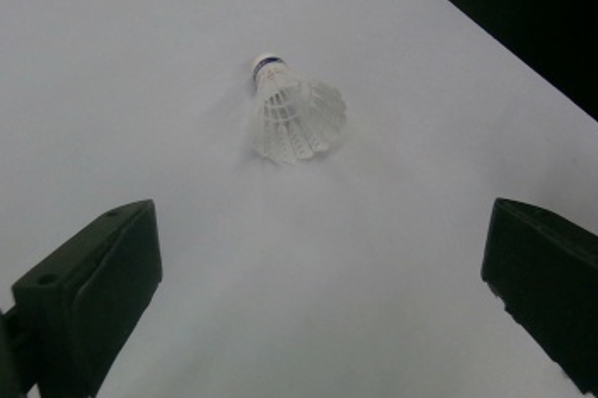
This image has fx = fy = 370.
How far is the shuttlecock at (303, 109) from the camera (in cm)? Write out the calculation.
Real span ≈ 6.2 cm
Edges: (256, 108), (345, 110)
Span in pixels = √((345 - 256)² + (110 - 108)²) = 89 px
Depth = focal length × real span / span in pixels = 370 × 6.2 / 89 = 25.8 cm
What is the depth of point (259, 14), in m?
0.311
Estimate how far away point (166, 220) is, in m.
0.209
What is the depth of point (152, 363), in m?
0.175
